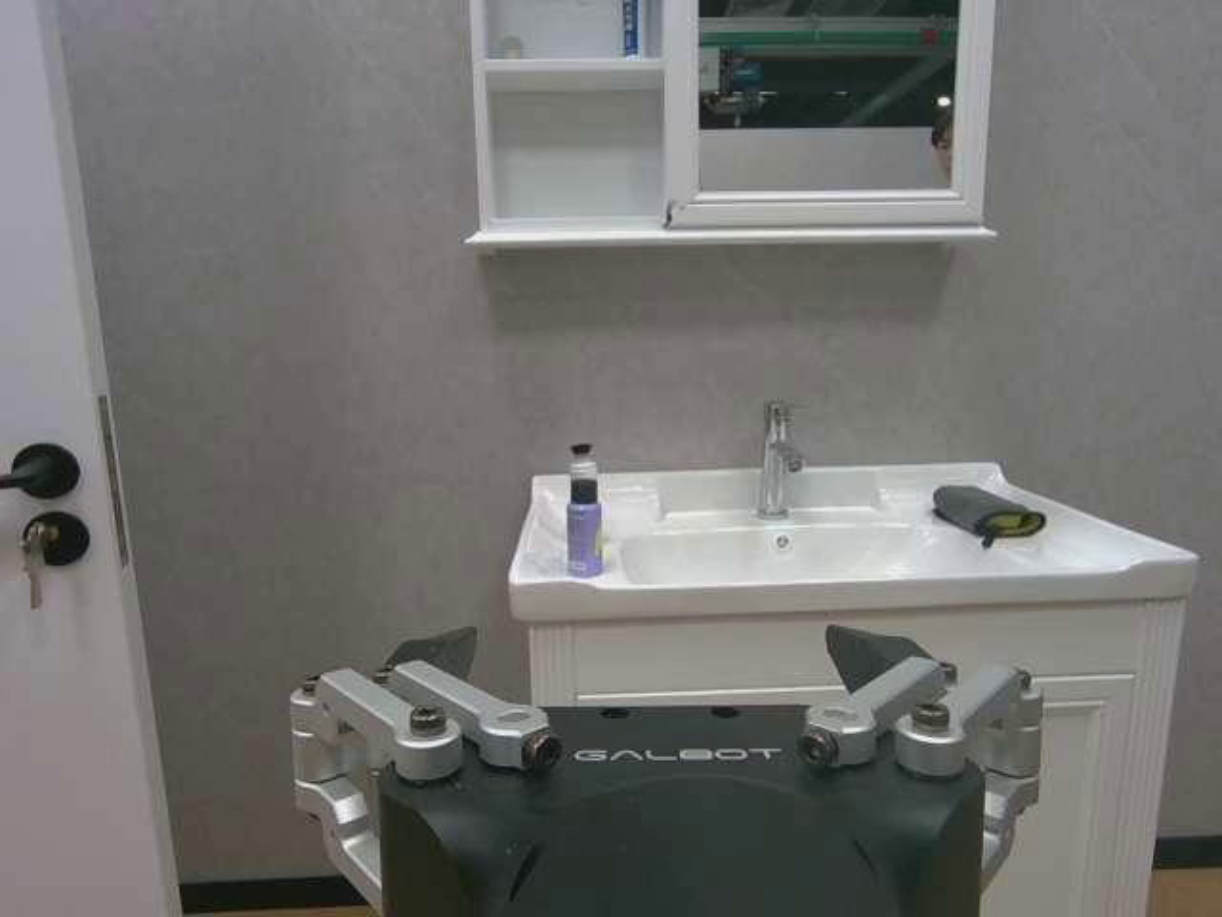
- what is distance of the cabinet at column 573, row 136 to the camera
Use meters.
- 1.126 meters
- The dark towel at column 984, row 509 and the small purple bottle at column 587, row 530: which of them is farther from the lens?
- the dark towel
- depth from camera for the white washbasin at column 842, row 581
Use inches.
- 32.1 inches
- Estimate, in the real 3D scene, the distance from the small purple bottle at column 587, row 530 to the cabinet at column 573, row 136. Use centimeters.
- 61.4 centimeters
